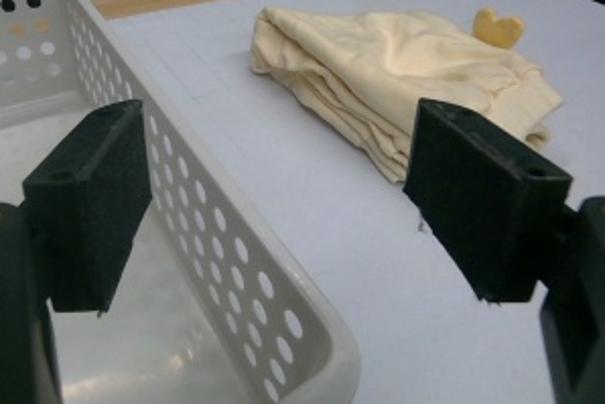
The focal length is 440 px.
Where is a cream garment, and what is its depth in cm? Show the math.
Pixel: (360, 63)
Edges: (295, 94), (561, 101)
Apparent span = sqrt((561 - 295)**2 + (101 - 94)**2) = 266 px
Actual span ~ 17.2 cm
Distance = focal length * actual span / apparent span = 440 * 17.2 / 266 = 28.5 cm
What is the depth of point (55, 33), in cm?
28.9
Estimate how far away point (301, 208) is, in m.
0.253
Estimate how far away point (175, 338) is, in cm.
19.1
